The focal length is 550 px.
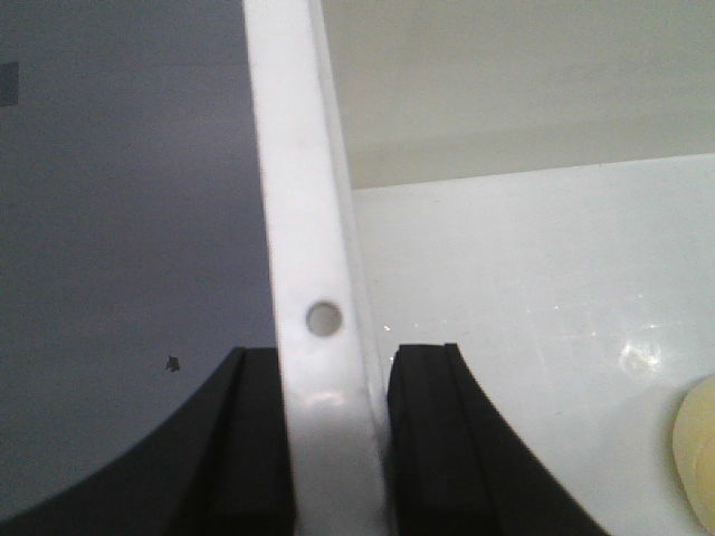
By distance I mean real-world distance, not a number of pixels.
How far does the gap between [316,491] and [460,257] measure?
25.9cm

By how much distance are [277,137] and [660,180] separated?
0.335 m

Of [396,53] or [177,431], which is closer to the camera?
[177,431]

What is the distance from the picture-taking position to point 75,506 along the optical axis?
0.215ft

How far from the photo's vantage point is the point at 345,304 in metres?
0.088

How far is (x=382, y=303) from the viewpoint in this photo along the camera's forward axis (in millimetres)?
317

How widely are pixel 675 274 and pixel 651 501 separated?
131 millimetres

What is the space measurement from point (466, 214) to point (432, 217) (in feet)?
0.069

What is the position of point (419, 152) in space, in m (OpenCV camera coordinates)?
(0.042, -0.052, 0.312)

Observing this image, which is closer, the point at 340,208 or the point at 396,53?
the point at 340,208

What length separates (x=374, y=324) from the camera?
0.312 metres

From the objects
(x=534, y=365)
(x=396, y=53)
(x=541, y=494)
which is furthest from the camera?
(x=534, y=365)

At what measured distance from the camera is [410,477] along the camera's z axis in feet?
0.249

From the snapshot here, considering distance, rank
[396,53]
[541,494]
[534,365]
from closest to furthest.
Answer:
[541,494] → [396,53] → [534,365]

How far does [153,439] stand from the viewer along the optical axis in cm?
8.1

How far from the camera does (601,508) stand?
0.286 m

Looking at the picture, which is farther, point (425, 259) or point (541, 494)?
point (425, 259)

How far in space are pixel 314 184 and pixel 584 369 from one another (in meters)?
0.269

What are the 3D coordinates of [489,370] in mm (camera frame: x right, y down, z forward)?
(81, 71, 307)

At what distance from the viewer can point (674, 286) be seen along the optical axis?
33.1 centimetres

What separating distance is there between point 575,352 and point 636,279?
61 mm

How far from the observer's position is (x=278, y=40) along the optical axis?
4.19 inches

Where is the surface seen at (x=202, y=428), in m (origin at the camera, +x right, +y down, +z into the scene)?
(-0.021, 0.028, 0.083)
